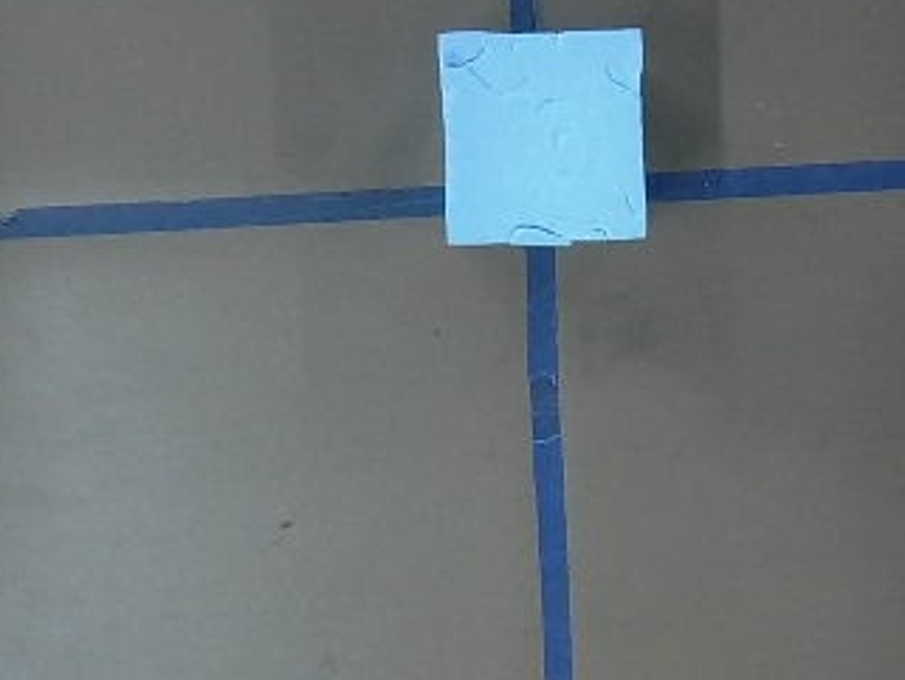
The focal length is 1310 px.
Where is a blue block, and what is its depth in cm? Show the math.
Pixel: (542, 108)
Edges: (541, 33), (544, 245)
Span in the image = sqrt((544 - 541)**2 + (245 - 33)**2) = 212 px
Physical span ~ 6.0 cm
Depth = focal length * physical span / span in the image = 1310 * 6.0 / 212 = 37.1 cm
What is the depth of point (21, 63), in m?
0.431
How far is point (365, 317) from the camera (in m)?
0.449
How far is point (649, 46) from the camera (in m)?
0.435
